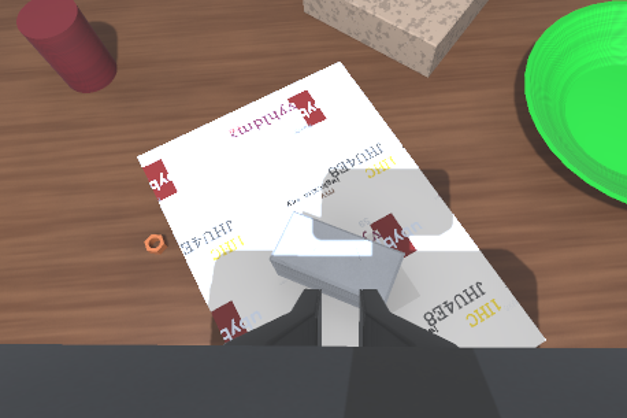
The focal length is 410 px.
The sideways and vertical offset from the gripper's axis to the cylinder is 15 cm left and 11 cm up.
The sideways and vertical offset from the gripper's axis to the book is 0 cm left and 3 cm up.
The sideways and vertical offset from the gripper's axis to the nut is 10 cm left and 0 cm up.
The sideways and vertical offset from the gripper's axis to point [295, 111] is 3 cm left and 7 cm up.
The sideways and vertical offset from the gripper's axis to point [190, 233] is 8 cm left and 1 cm up.
